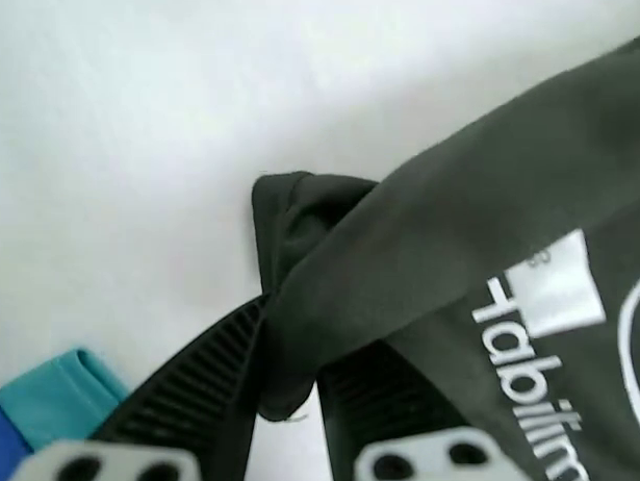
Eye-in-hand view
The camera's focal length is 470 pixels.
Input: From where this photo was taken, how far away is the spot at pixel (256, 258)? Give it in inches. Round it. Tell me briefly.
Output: Along the camera's viewing axis, the spot at pixel (256, 258) is 7 inches out.
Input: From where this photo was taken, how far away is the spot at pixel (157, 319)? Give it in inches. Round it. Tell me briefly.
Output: Along the camera's viewing axis, the spot at pixel (157, 319) is 7 inches out.
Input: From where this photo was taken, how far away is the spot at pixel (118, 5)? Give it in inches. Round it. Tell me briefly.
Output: Along the camera's viewing axis, the spot at pixel (118, 5) is 6 inches out.
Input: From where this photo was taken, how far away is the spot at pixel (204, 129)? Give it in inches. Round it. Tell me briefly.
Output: Along the camera's viewing axis, the spot at pixel (204, 129) is 6 inches out.
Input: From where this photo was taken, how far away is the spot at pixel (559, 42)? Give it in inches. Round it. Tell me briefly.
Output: Along the camera's viewing axis, the spot at pixel (559, 42) is 6 inches out.
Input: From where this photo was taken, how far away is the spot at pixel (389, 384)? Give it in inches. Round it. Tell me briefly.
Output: Along the camera's viewing axis, the spot at pixel (389, 384) is 4 inches out.
